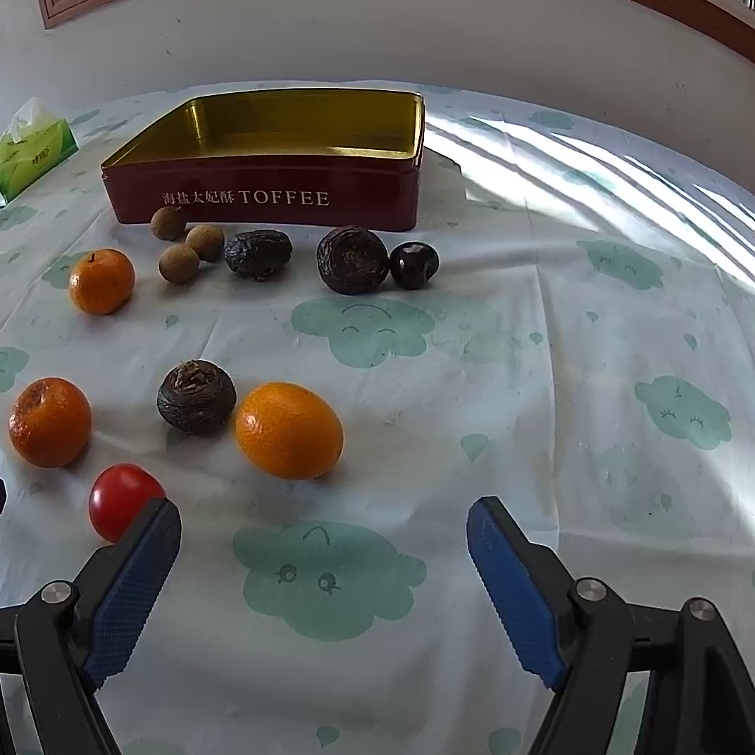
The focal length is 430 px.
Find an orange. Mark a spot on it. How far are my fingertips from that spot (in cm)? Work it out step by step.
Where the fingertips would meet: at (329, 504), depth ~ 12.9 cm
Orange: at (286, 430), depth ~ 14.8 cm
Ahead = object depth - fingertip depth = 14.8 - 12.9 = 1.9 cm
Right of the fingertips ~ -1.5 cm
Down from the fingertips ~ -2.1 cm
Distance = sqrt(ahead**2 + right**2 + down**2) = sqrt(1.9**2 + (-1.5)**2 + (-2.1)**2) = 3.2 cm
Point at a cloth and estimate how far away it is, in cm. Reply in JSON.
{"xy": [622, 357], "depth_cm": 19.5}
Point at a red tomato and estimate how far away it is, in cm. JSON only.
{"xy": [117, 494], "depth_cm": 14.1}
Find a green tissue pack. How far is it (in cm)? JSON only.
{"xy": [36, 141], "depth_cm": 38.3}
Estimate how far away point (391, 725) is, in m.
0.11
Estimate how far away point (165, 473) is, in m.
0.17
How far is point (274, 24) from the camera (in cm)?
55.2
